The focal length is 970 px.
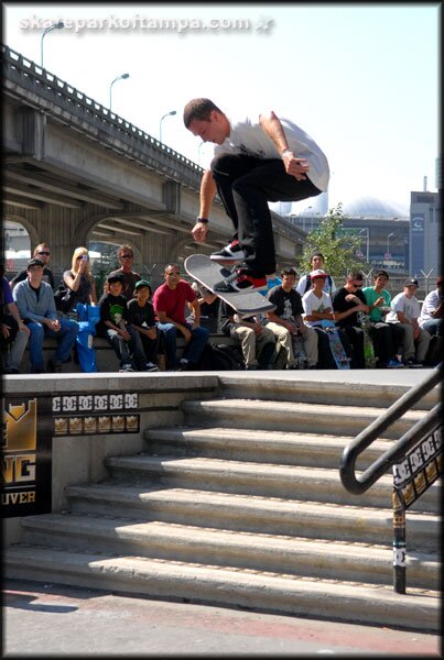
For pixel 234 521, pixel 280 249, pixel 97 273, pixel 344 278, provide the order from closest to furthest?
pixel 234 521, pixel 344 278, pixel 97 273, pixel 280 249

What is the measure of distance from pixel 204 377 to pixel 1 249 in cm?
279

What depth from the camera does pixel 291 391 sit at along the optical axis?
7043 mm

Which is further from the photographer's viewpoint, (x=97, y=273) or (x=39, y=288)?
(x=97, y=273)

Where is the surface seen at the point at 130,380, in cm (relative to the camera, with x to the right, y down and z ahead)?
(-67, 36, 706)

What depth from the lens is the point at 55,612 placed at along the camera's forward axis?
5402mm

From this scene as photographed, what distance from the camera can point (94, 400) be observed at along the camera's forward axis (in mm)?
6863

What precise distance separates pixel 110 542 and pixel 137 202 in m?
39.6

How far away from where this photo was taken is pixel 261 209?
22.4 feet

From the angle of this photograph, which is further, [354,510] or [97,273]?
[97,273]

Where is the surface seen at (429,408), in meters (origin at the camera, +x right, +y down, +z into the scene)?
(1.37, 0.52, 6.40)

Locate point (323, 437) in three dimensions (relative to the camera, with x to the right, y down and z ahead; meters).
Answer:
(0.68, 0.72, 6.54)

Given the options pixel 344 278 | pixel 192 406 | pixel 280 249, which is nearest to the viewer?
pixel 192 406

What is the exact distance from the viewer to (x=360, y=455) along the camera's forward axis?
6.15 meters

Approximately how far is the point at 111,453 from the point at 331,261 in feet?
108

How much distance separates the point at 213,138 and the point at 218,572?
2.96m

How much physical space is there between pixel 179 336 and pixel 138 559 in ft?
15.3

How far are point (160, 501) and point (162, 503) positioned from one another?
0.8 inches

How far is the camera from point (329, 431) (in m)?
6.61

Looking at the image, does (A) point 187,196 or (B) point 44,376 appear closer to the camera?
(B) point 44,376

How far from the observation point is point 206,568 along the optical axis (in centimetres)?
574

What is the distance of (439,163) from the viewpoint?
4.73 metres

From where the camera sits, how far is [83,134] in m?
35.8
